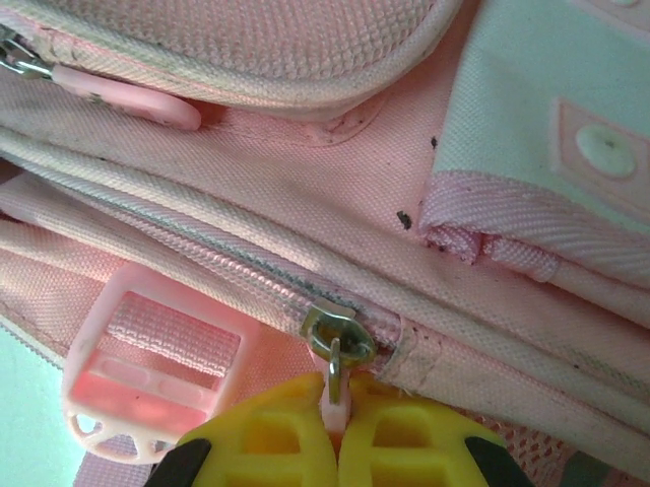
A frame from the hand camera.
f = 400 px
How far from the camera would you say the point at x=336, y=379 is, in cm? approx. 7.5 centimetres
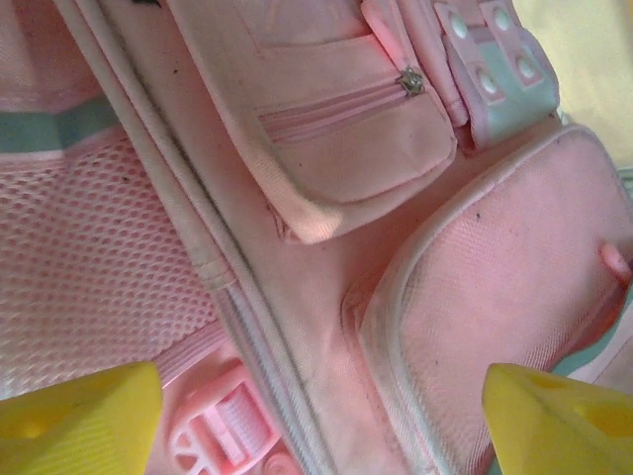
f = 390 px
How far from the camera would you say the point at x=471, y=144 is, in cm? approx. 20.1 centimetres
